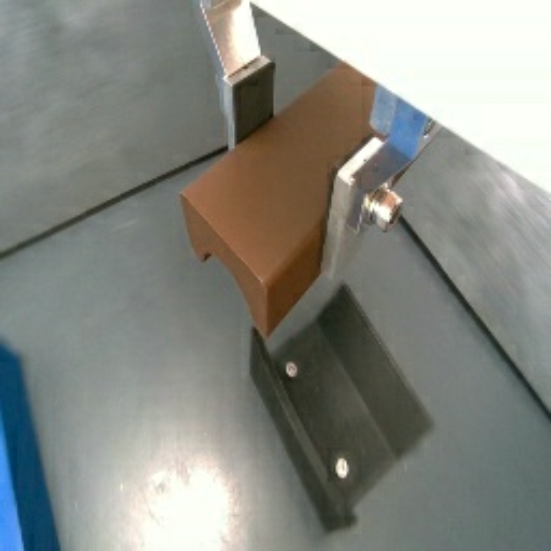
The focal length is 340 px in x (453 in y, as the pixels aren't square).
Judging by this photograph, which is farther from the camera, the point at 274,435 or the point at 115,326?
the point at 115,326

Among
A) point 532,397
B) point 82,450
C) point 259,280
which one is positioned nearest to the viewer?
point 259,280

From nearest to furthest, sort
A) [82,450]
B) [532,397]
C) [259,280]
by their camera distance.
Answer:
[259,280] → [82,450] → [532,397]

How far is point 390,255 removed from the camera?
15.09 inches

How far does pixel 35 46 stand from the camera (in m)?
0.33

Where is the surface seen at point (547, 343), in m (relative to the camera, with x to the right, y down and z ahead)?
(0.264, 0.047, 0.317)

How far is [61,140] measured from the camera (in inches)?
13.72

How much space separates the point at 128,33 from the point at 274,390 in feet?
1.05

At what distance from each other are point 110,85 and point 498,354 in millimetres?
458

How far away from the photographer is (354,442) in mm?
291

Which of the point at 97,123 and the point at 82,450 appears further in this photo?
the point at 97,123

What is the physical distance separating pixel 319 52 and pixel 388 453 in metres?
0.38

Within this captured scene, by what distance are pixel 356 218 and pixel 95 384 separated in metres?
0.28

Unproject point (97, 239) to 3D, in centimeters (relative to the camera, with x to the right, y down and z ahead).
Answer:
(-18.6, -3.1, 36.5)

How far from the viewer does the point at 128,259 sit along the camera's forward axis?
1.173 ft

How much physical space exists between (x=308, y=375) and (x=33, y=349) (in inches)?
10.15

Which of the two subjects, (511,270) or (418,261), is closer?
(511,270)

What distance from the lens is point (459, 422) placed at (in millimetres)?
312

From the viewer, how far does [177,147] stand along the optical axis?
40.0 centimetres

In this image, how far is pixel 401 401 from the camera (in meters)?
0.29

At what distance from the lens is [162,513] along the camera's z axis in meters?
0.27

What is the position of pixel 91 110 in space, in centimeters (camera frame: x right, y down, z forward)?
(-18.9, -13.3, 35.6)

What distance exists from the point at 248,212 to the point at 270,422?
20.5cm
